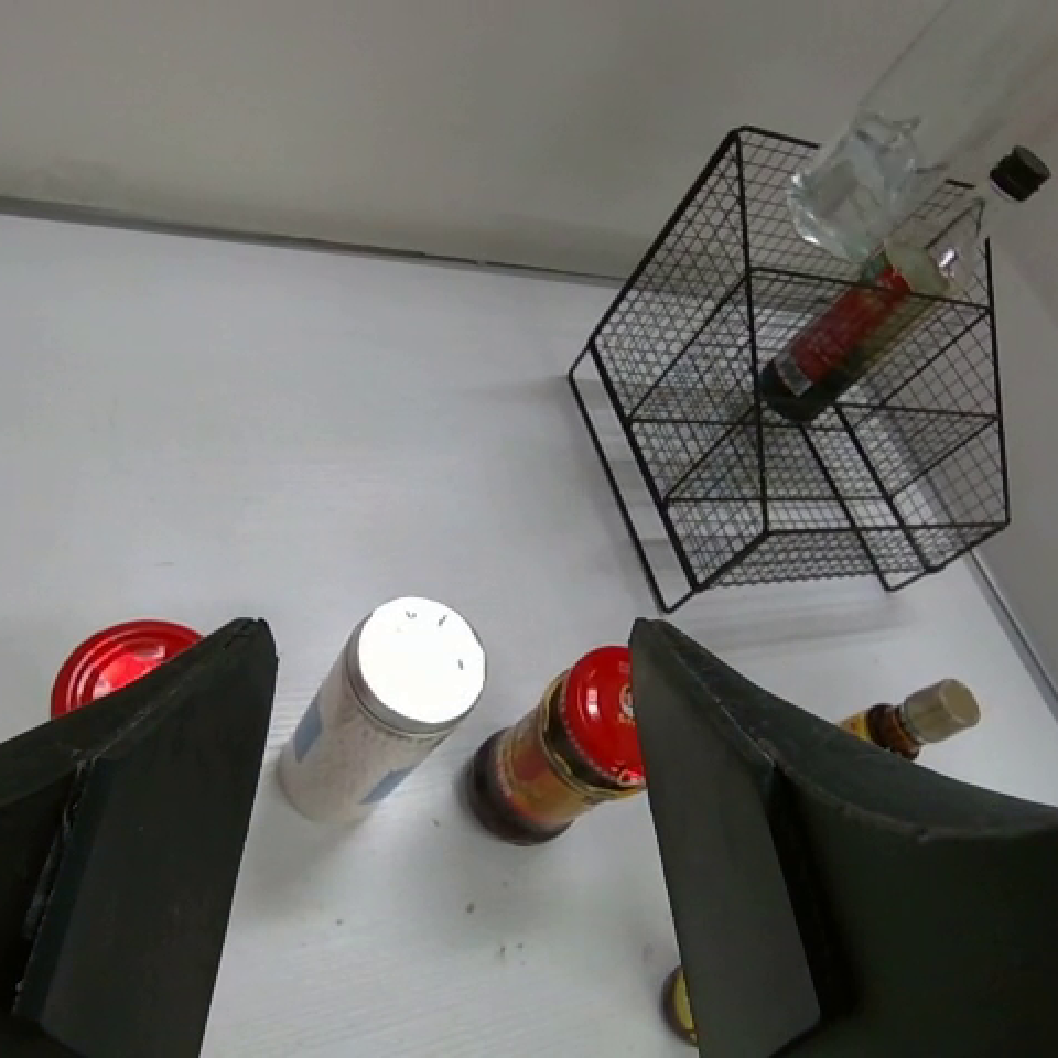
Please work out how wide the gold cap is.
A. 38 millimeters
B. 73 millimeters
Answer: A
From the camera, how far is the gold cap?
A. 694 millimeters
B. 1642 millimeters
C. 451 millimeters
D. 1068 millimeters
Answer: C
